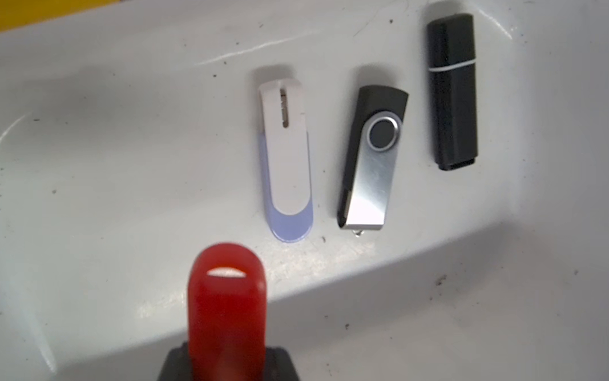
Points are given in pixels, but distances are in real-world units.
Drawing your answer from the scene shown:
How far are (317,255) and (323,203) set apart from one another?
23mm

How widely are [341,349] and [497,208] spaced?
0.312 ft

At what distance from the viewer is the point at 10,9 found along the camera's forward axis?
10.2 centimetres

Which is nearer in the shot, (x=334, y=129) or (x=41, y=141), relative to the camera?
(x=41, y=141)

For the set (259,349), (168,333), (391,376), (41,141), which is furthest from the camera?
(391,376)

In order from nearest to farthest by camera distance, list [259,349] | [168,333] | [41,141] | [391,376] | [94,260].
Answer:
1. [259,349]
2. [41,141]
3. [94,260]
4. [168,333]
5. [391,376]

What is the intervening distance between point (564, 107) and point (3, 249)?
232mm

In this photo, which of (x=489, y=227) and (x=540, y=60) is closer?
(x=540, y=60)

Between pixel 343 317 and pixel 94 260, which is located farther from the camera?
pixel 343 317

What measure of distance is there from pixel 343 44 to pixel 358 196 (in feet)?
0.184

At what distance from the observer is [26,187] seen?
4.90 inches

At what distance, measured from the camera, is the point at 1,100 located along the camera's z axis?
113mm

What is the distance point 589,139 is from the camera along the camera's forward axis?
0.582 feet

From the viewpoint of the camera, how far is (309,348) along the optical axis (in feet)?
0.625

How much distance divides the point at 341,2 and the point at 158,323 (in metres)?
0.140

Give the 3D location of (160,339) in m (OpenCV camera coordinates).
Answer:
(-0.062, 0.059, 0.162)

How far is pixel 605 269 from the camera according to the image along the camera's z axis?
18.6 cm

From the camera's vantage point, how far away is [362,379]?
0.189 metres

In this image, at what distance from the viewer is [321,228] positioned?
0.562ft

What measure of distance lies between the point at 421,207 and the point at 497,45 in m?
0.069

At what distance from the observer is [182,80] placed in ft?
0.431

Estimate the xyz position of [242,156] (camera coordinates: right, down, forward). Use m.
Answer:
(-0.025, -0.013, 0.149)

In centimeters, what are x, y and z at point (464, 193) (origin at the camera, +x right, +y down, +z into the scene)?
(6.9, 0.0, 18.9)
